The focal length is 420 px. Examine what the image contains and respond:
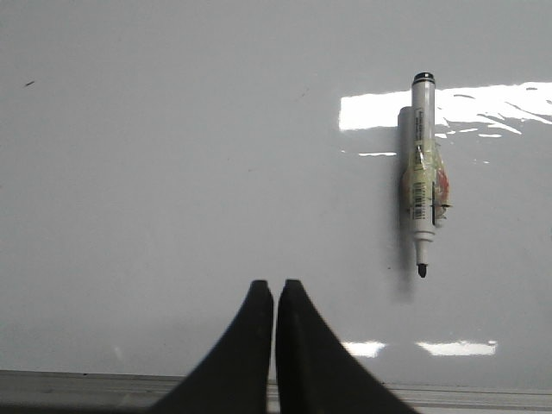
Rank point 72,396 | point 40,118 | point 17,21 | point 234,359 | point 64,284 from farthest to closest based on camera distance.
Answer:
point 17,21, point 40,118, point 64,284, point 72,396, point 234,359

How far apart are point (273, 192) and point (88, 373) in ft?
0.515

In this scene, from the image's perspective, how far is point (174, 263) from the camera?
0.904 ft

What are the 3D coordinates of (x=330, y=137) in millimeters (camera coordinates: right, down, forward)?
(39, -37, 304)

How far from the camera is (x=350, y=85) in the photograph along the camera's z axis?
1.043 ft

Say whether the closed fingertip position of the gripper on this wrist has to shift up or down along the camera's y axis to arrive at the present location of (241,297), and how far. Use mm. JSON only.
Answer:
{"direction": "down", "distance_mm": 34}

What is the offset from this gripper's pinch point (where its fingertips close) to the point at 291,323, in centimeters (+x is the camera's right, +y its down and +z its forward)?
(0.4, -0.5, -2.7)

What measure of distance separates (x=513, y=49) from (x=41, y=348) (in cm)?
38.3

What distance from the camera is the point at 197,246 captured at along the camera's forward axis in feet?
0.916

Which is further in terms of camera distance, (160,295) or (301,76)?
(301,76)

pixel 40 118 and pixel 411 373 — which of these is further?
pixel 40 118

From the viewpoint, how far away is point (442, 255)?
0.894 feet

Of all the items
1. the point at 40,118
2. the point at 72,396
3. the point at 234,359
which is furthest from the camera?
the point at 40,118

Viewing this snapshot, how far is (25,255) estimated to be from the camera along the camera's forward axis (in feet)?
0.919

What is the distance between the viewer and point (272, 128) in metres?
0.308

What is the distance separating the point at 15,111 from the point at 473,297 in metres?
0.343

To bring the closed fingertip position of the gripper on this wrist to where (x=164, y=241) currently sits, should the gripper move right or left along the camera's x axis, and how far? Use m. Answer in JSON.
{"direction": "left", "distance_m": 0.073}

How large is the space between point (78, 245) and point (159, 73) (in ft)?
0.458

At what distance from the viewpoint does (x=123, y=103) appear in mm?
319

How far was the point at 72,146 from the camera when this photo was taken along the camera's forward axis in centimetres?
30.7

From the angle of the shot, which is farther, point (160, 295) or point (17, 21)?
point (17, 21)

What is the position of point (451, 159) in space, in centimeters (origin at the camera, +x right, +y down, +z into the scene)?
(12.1, -2.1, 29.5)

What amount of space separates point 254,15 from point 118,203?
182 millimetres

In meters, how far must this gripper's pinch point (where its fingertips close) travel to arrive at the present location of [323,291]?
0.157

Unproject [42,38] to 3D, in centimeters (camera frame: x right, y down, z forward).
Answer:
(-18.6, -12.1, 34.3)

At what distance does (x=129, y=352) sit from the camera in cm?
25.8

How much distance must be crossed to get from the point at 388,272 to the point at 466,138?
11.2cm
